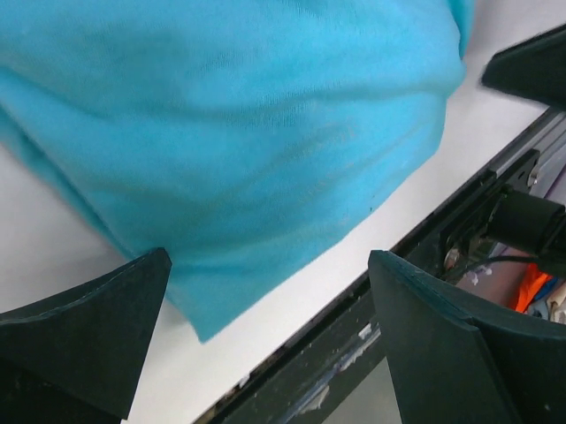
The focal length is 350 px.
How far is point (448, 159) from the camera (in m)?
0.30
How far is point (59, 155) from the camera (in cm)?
10.8
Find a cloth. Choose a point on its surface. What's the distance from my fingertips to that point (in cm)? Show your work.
Where the fingertips would meet: at (270, 259), depth ≈ 14.9 cm
Cloth: at (228, 134), depth ≈ 12.8 cm
Forward = object depth − fingertip depth = 12.8 − 14.9 = -2.1 cm
Right of the fingertips ≈ -1.5 cm
Down from the fingertips ≈ -4.9 cm
Straight-line distance = √(forward² + right² + down²) = √((-2.1)² + (-1.5)² + (-4.9)²) = 5.5 cm
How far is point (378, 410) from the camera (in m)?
0.43
